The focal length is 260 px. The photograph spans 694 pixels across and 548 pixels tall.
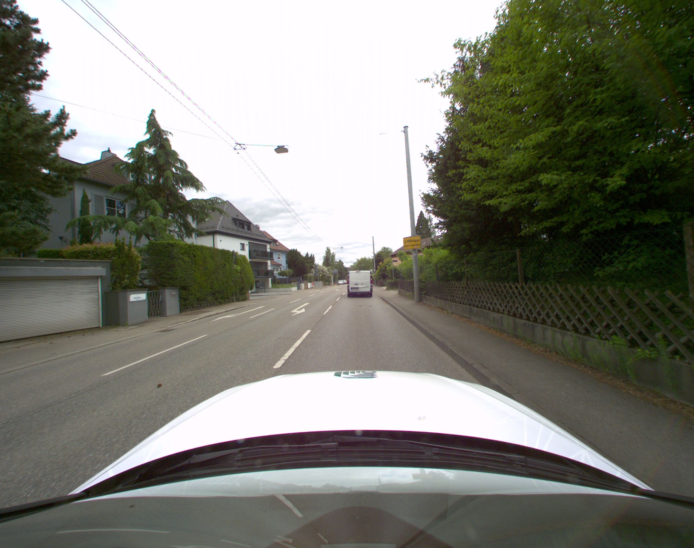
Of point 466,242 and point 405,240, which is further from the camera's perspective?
point 405,240

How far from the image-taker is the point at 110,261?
34.4ft

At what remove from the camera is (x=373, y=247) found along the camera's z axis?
45332 mm

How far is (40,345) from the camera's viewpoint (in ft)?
24.7

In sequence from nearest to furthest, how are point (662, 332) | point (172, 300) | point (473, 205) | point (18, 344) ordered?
point (662, 332) → point (473, 205) → point (18, 344) → point (172, 300)

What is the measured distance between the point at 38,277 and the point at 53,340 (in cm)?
230

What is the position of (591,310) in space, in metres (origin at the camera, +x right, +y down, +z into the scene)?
(3.26, 0.51, 3.53)

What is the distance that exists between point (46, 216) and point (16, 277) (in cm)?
848

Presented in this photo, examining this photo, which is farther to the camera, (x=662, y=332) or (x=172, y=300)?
(x=172, y=300)

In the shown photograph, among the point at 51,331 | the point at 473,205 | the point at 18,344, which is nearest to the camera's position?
the point at 473,205

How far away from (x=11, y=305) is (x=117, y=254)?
3.36m

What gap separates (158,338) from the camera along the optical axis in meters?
7.85

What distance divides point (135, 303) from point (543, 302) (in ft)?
44.5

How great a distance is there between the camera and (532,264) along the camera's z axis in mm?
5730

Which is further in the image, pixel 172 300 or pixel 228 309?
pixel 228 309

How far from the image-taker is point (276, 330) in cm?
731

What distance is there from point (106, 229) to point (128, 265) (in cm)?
850

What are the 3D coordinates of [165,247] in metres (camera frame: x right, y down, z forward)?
(-9.33, -1.24, 13.02)

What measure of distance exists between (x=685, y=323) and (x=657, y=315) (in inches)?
9.5

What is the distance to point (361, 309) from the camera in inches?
451

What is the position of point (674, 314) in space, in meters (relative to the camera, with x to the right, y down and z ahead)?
(3.19, 0.40, 2.56)

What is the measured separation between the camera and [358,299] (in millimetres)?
16906

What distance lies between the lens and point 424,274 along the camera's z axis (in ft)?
39.3
